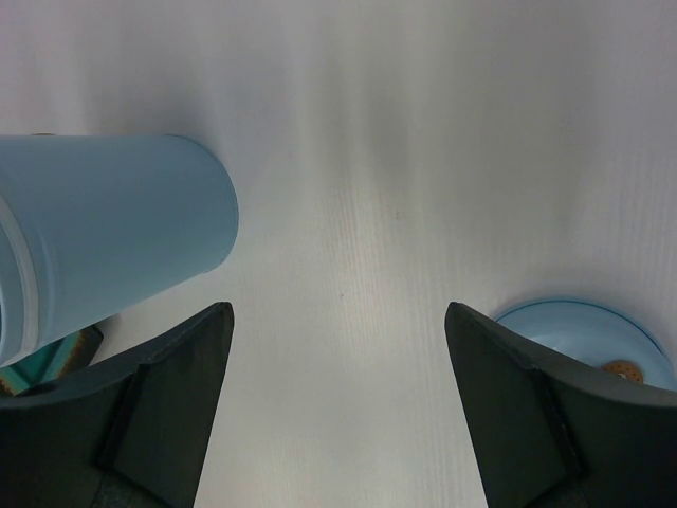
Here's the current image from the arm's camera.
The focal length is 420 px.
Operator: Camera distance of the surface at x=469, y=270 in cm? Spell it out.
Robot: Twenty-four centimetres.
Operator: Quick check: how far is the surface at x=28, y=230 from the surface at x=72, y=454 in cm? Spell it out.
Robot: Fourteen centimetres.
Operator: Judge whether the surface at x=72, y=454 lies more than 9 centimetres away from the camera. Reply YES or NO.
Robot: NO.
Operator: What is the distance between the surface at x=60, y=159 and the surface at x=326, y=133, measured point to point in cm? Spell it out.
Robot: Fourteen centimetres.
